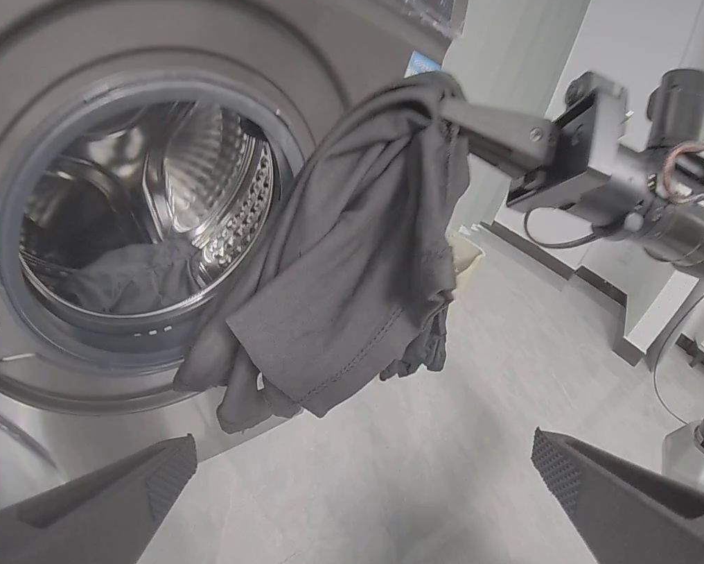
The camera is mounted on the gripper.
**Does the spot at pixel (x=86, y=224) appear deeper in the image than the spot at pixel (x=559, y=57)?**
no

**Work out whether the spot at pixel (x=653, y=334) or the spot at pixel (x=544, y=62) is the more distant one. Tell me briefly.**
The spot at pixel (x=544, y=62) is further.

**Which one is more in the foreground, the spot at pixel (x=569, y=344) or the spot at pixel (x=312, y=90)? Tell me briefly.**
Pretty sure it's the spot at pixel (x=312, y=90).

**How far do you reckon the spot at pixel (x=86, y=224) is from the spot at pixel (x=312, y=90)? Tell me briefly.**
About 0.46 m, straight-line.

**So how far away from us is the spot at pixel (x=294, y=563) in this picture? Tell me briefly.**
Roughly 0.51 m.

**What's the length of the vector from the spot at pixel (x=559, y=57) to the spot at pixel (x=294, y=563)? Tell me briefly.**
Somewhere around 2.69 m.

